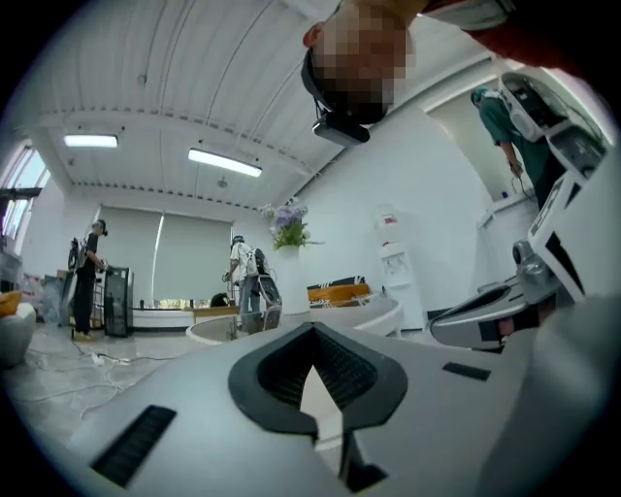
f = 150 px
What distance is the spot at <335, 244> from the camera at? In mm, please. Depth: 2300 millimetres.
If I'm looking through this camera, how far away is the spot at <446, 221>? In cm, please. Depth: 118.8 centimetres.
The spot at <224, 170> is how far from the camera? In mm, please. Somewhere near 2300 millimetres.
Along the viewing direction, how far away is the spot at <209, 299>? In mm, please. Approximately 2695 millimetres.
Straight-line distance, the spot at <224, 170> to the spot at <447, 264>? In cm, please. approx 359.4 centimetres
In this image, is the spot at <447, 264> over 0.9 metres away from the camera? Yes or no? Yes
